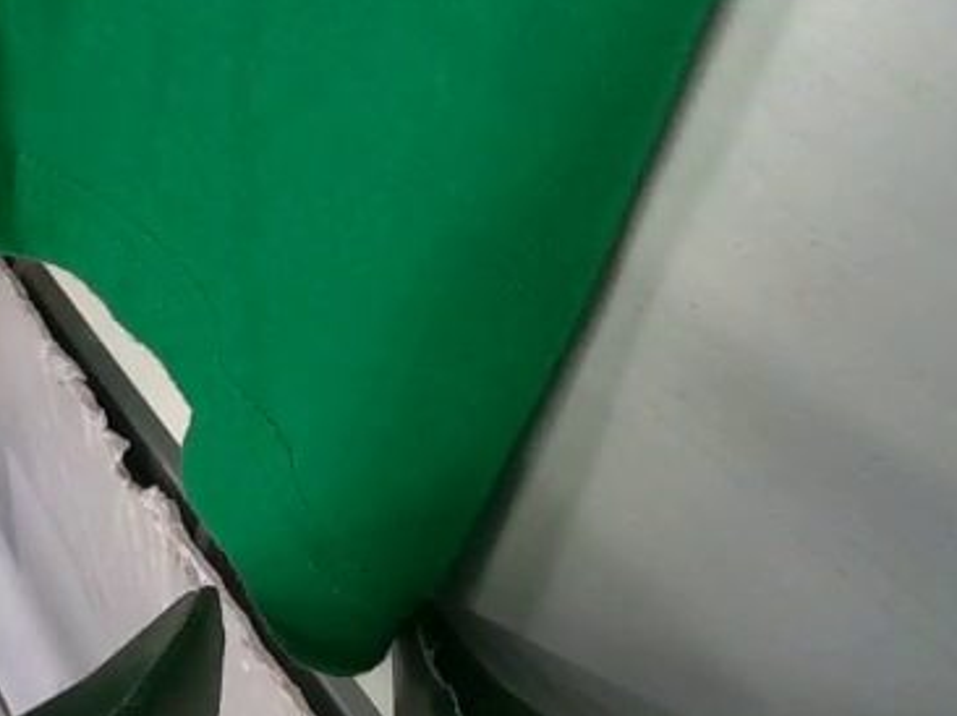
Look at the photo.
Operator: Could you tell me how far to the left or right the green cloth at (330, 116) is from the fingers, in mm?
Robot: 4 right
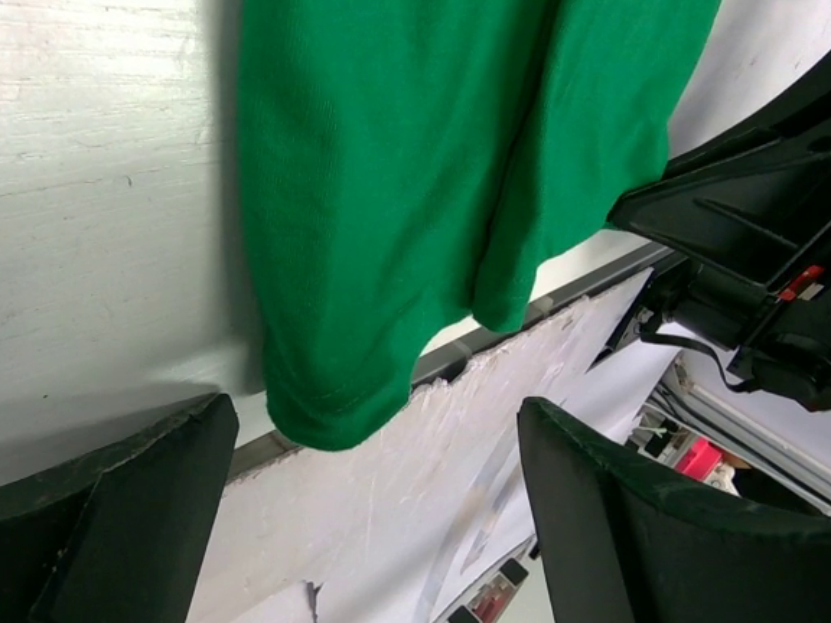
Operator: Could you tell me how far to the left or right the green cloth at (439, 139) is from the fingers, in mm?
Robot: 17 right
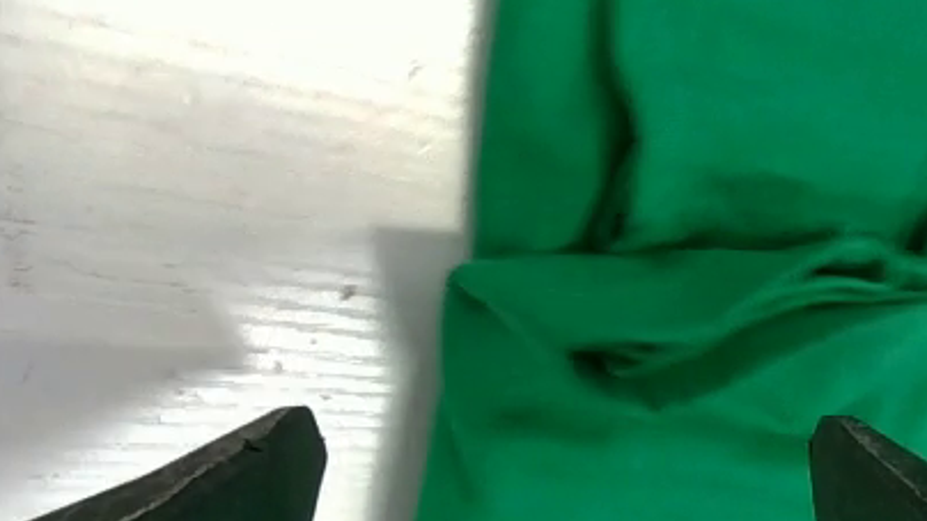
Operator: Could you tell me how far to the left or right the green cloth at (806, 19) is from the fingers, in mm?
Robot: 53 right
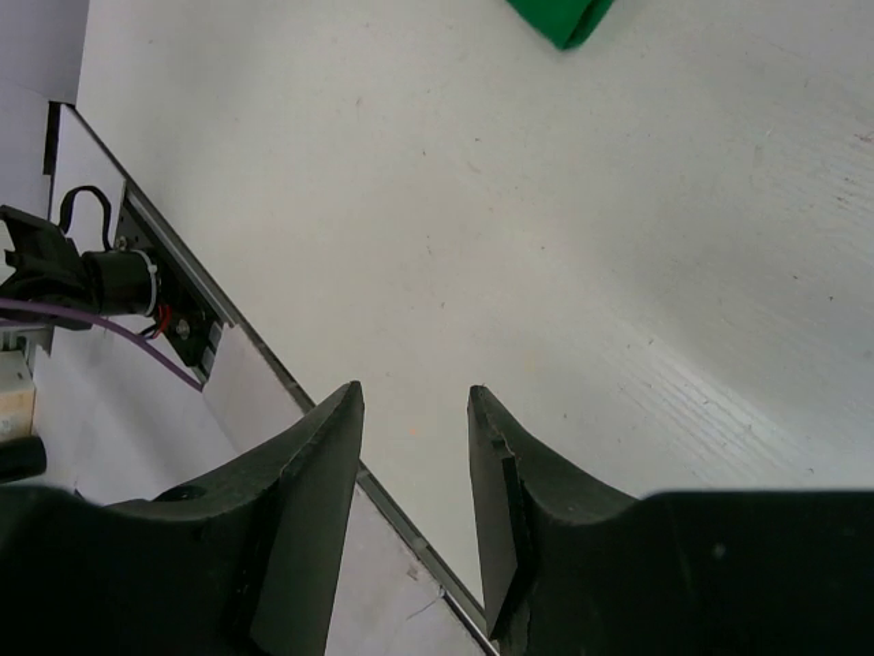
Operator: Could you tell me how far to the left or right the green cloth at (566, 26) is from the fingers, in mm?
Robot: 64 right
